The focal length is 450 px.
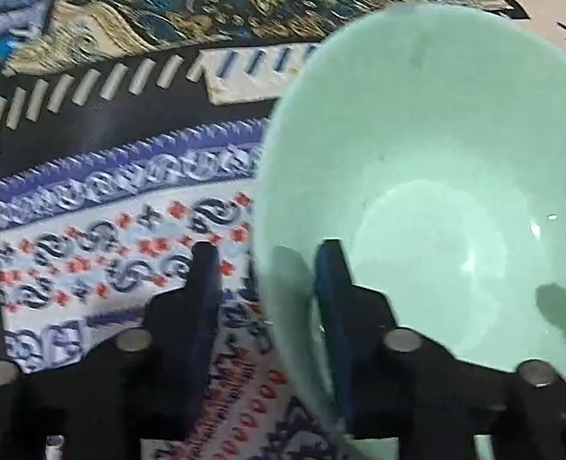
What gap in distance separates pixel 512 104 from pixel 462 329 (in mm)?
80

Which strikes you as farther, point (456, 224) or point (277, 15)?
point (277, 15)

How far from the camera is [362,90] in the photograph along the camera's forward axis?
12.5 centimetres

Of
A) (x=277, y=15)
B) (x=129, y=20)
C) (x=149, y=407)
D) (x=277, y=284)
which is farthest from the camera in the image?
(x=277, y=15)

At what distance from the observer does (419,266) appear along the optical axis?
0.485 feet

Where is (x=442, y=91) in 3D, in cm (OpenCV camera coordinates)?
(5.4, -4.5, 14.0)

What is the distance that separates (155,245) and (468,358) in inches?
4.28

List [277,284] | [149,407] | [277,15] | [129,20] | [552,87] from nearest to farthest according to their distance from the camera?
[149,407]
[277,284]
[552,87]
[129,20]
[277,15]

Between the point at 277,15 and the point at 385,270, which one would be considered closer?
the point at 385,270

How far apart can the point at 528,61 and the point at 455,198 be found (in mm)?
56

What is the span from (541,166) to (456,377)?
10.9 centimetres

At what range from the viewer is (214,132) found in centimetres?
14.1

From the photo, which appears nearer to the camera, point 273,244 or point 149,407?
point 149,407

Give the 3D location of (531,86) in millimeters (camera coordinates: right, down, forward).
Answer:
(89, -47, 136)

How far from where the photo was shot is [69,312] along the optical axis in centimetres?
13.0

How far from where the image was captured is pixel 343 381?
0.08 m

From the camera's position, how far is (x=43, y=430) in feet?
0.23

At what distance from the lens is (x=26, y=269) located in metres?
0.13

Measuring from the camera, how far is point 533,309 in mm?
146

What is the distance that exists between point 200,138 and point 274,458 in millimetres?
102

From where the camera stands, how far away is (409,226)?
0.15m

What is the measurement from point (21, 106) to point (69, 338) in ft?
0.28

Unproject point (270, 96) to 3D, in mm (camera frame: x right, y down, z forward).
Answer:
(-4, -45, 146)
